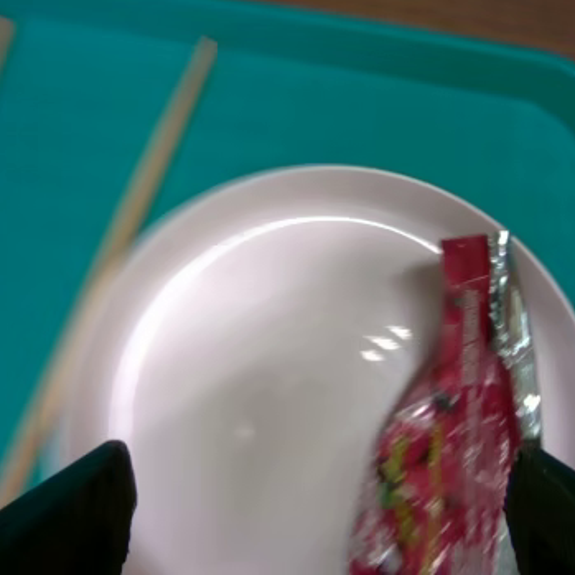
In the approach direction, what's the distance between the fingertips and the flat teal plastic tray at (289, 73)? Use a full sentence.
Along the gripper's pointing direction, the flat teal plastic tray lies ahead of the fingertips by 16.6cm.
Before approaching the flat teal plastic tray, how far must I move horizontally and vertically to be lined up? Use a full sentence.
Relative to where the gripper currently aims, the flat teal plastic tray lies 1.3cm left and 5.6cm up.
Distance from the jaw tips to the round pale pink plate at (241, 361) along the approach axis? Use a full sentence.
Along the tool axis, the round pale pink plate sits beyond the tool tip by 9.6cm.
how far is the hand from the red printed snack wrapper at the finger tips
Use a full sentence.
The red printed snack wrapper is located 9.5cm from the end effector's fingertips.
Which side would I find the round pale pink plate on relative to my fingers, left or right? Use a full sentence.
To grasp the round pale pink plate, the jaws have to slide left.
